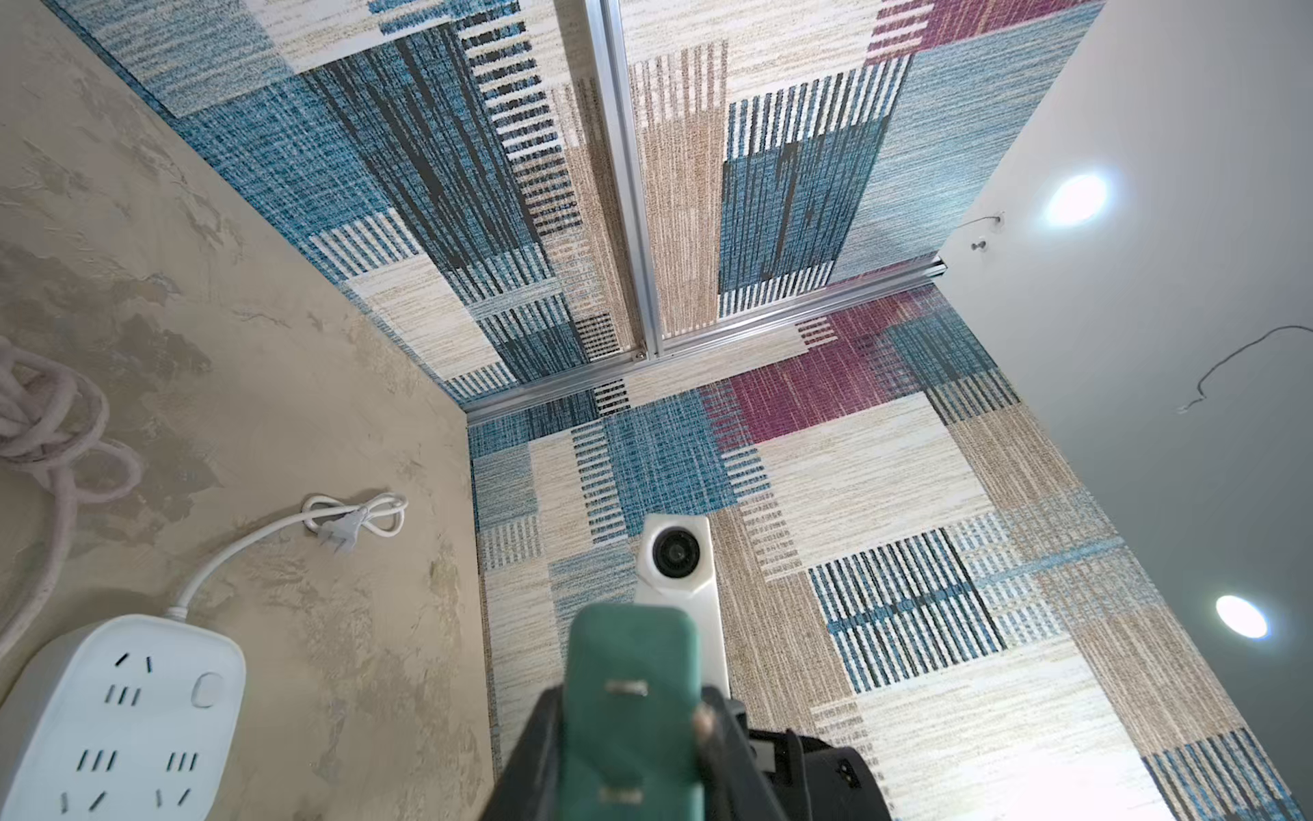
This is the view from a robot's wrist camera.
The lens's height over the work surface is three hundred fourteen millimetres.
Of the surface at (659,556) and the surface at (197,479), the surface at (659,556) is higher.
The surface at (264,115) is fifty-four millimetres above the work surface.
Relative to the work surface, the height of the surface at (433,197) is one hundred forty-nine millimetres.
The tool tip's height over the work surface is two hundred ninety-eight millimetres.
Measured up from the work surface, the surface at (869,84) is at six hundred sixty-nine millimetres.
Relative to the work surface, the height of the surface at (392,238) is seventy-nine millimetres.
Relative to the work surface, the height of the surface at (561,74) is three hundred twenty-seven millimetres.
